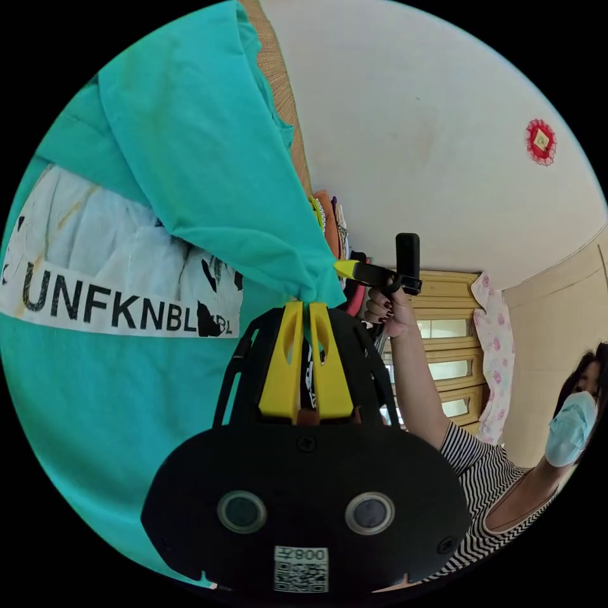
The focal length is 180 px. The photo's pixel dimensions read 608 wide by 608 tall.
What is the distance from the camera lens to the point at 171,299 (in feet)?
0.365

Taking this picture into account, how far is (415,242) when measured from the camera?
0.258 meters

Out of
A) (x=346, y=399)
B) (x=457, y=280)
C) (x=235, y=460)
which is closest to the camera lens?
(x=235, y=460)

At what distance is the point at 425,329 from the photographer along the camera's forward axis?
4.826ft

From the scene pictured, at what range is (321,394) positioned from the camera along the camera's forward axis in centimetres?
6.7

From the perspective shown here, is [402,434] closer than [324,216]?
Yes

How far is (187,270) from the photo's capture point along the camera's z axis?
0.414 ft

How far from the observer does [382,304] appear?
0.286 metres

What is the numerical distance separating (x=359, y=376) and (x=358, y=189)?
93.4 cm

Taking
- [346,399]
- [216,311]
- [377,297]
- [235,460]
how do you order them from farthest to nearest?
[377,297]
[216,311]
[346,399]
[235,460]

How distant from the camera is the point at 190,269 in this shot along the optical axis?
13.0cm

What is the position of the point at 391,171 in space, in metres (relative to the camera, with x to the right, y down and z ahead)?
(0.374, -0.611, 0.600)

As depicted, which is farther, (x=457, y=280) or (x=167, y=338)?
(x=457, y=280)

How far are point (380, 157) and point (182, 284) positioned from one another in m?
0.836

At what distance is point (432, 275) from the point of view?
1.545 metres

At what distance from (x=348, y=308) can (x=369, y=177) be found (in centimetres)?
72.8

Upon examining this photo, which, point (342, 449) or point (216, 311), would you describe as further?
point (216, 311)

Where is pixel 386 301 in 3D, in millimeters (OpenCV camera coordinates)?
(133, -14, 282)

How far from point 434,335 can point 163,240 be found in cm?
190.8

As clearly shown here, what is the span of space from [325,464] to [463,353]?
80.59 inches

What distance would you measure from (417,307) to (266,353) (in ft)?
5.804

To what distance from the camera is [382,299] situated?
0.931 ft

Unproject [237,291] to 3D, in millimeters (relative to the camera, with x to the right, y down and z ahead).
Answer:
(-85, -22, 203)
